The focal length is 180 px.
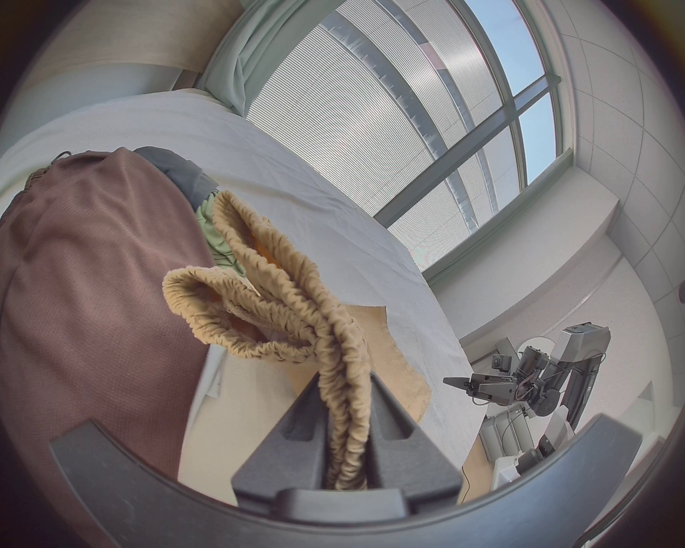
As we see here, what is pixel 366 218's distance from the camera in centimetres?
115.8

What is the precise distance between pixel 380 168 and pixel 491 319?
1810mm

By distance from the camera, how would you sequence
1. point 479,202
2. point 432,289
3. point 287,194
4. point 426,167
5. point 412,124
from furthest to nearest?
point 432,289 → point 479,202 → point 426,167 → point 412,124 → point 287,194

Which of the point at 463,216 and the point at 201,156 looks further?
the point at 463,216

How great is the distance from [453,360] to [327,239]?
2.477 feet

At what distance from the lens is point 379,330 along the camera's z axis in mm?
418

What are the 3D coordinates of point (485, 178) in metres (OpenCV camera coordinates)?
(1.370, -0.918, 1.370)

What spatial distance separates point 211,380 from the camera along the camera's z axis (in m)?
0.14

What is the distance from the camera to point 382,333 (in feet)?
1.38

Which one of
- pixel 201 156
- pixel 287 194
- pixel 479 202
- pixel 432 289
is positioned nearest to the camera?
pixel 201 156

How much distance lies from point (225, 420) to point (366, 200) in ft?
5.04

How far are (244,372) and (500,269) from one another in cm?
230.8

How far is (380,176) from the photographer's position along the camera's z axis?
4.245 feet

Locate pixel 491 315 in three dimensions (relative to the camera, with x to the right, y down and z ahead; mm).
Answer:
(1546, 431, 1576)

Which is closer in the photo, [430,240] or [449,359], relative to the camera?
[449,359]

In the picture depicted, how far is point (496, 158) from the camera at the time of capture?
1.23m

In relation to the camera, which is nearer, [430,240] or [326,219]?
[326,219]

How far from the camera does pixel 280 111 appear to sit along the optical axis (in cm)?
79.0

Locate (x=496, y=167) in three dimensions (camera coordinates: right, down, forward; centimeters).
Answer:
(149.0, -103.4, 130.1)

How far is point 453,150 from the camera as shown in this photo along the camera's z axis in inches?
46.50

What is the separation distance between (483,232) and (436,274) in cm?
72.3

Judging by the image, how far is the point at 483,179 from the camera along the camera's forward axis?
1373mm

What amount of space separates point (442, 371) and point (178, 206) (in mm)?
787
